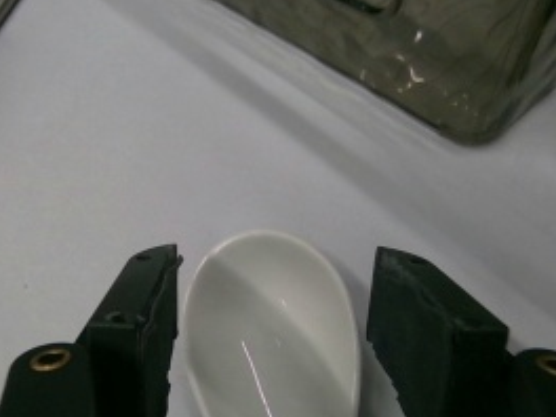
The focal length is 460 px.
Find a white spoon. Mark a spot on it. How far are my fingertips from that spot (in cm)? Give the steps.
Where the fingertips would meet: pixel (265, 273), depth ≈ 11.2 cm
White spoon: pixel (268, 314), depth ≈ 9.8 cm
Forward = object depth − fingertip depth = 9.8 − 11.2 = -1.4 cm
Right of the fingertips ≈ 0.0 cm
Down from the fingertips ≈ 0.8 cm
Total distance = √(forward² + right² + down²) = √((-1.4)² + 0.0² + 0.8²) = 1.6 cm
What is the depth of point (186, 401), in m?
0.123
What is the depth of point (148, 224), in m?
0.153
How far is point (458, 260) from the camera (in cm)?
12.2
